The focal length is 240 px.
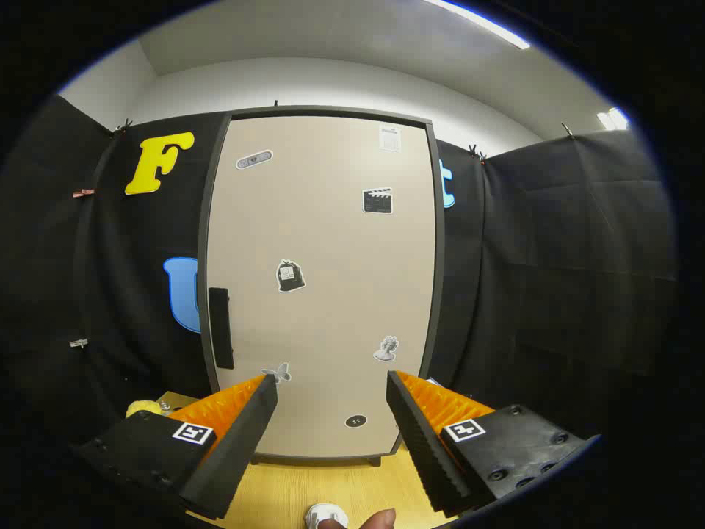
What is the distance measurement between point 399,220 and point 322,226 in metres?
0.12

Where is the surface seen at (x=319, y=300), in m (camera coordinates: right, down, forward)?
(-0.048, 0.059, 0.344)

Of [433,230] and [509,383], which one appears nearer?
[433,230]

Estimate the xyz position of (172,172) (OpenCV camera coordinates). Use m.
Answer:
(-0.658, -0.409, 0.648)

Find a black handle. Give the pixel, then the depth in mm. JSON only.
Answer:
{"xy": [221, 328], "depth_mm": 319}

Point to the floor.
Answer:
(326,488)

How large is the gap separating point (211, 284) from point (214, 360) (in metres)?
0.15

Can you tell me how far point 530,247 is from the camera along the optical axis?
738 mm

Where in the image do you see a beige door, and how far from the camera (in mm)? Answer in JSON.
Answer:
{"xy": [326, 294], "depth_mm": 346}

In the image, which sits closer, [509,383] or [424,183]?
[424,183]

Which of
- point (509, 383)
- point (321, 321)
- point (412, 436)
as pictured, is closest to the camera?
point (412, 436)

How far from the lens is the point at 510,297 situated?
0.81 m

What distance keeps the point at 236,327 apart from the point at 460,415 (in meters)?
0.34

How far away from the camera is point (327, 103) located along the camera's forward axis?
0.88 metres

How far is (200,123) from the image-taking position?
664 millimetres

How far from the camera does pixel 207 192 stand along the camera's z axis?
324mm

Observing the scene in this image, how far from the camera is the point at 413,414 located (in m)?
0.09

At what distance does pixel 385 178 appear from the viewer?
1.163ft

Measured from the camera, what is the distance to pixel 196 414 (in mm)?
76

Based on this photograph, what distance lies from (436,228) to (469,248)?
0.63 meters
